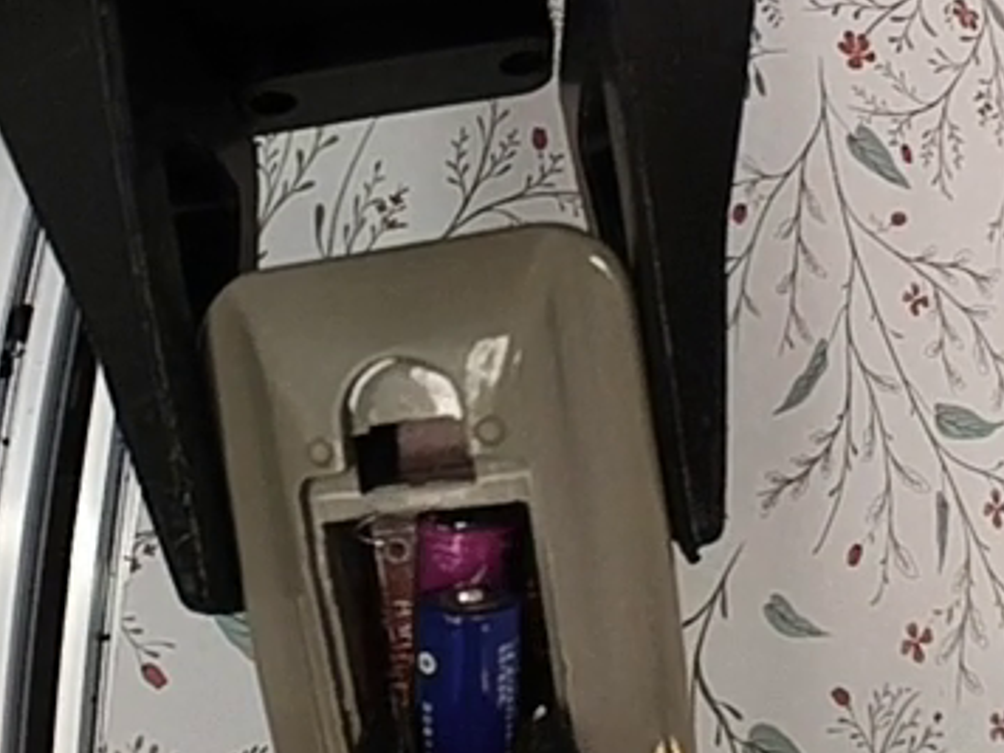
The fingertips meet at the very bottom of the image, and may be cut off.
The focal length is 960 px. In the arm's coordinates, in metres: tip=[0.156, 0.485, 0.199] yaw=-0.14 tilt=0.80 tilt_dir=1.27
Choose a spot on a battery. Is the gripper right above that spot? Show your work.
Battery: at (463, 551)
Going straight down, the gripper lands at: (361, 648)
Offset right in the image ≈ -0.001 m
Offset up in the image ≈ 0.021 m
Image right, in the arm's axes = (cos(yaw), sin(yaw)) = (cos(-0.14), sin(-0.14)) = (0.990, -0.140)
Image up, in the arm's axes = (-sin(yaw), cos(yaw)) = (0.140, 0.990)
Move = offset right × image right + offset up × image up = -0.001 × (0.990, -0.140) + 0.021 × (0.140, 0.990) = (0.002, 0.021) m
Goal = tip + move = (0.156, 0.485) + (0.002, 0.021) = (0.158, 0.506) m
Distance to move = √(0.002² + 0.021²) = 0.021 m
Lined up (within 0.02 m)? 0.021 ≥ 0.02, so no
